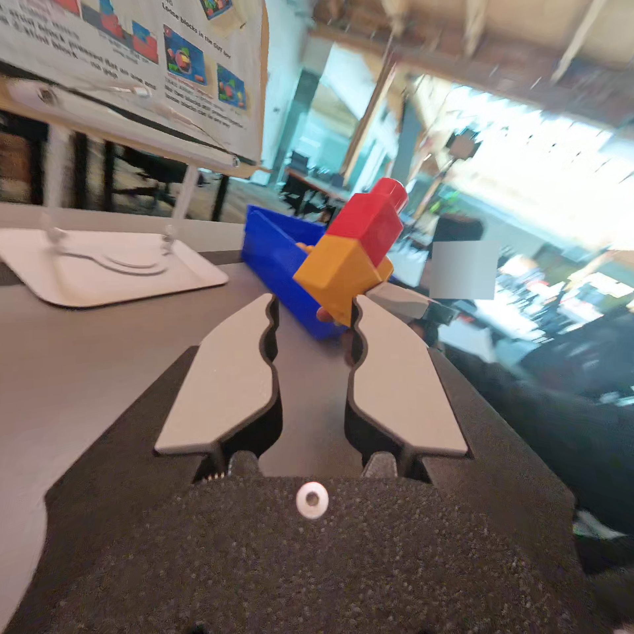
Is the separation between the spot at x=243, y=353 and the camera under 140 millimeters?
Yes
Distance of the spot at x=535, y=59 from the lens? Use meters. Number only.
3.632
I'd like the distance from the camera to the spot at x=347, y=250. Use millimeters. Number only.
163
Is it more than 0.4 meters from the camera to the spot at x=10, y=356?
No
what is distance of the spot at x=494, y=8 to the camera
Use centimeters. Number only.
333.3
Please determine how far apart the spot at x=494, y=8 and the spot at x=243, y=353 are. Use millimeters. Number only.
5537
